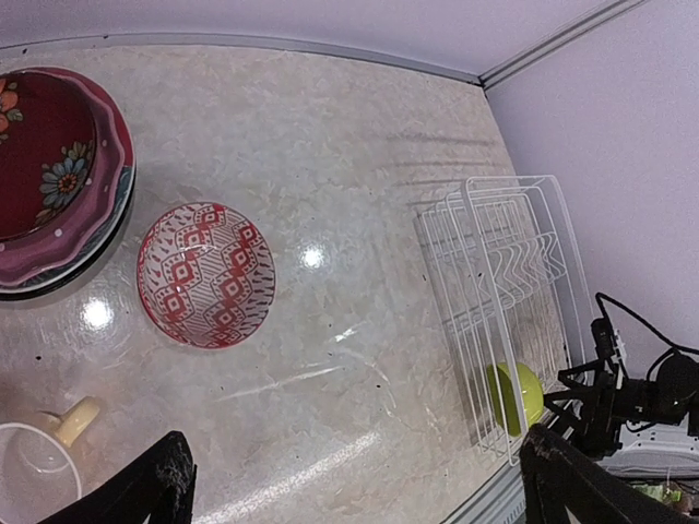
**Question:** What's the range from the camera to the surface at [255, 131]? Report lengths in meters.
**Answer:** 0.425 m

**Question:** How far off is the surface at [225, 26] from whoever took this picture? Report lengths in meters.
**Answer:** 0.433 m

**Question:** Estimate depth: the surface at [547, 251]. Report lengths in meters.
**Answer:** 0.770 m

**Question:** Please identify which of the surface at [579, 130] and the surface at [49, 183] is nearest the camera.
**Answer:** The surface at [49, 183]

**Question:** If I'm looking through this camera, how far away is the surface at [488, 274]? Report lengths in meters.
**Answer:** 0.430 m

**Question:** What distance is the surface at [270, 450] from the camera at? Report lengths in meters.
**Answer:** 0.355 m

